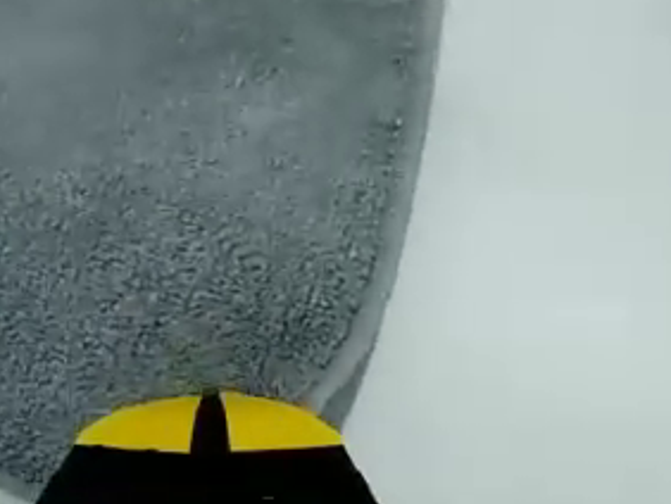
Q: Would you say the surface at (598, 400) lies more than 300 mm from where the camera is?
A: No.
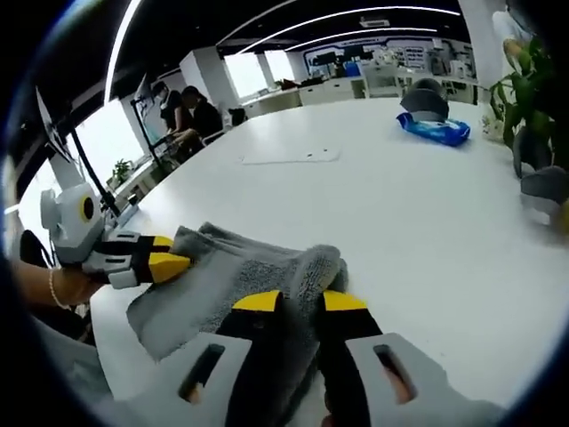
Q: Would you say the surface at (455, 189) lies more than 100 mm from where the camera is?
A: Yes.
